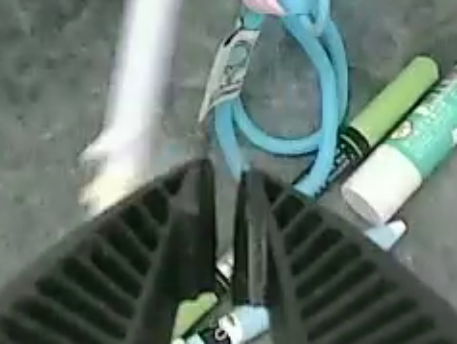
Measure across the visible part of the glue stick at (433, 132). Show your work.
True size ≈ 2.0 cm
Edge pixels: (412, 112), (452, 150)
Apparent size = √((452 − 412)² + (150 − 112)²) = 55 px
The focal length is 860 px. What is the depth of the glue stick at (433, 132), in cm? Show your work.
Distance from the camera = focal length × true size / apparent size = 860 × 2.0 / 55 = 31.3 cm
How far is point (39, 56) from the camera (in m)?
0.30
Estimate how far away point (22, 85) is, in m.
0.29
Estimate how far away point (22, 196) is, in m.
0.28
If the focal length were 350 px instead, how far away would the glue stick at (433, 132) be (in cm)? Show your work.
Distance from the camera = focal length × true size / apparent size = 350 × 2.0 / 55 = 12.7 cm
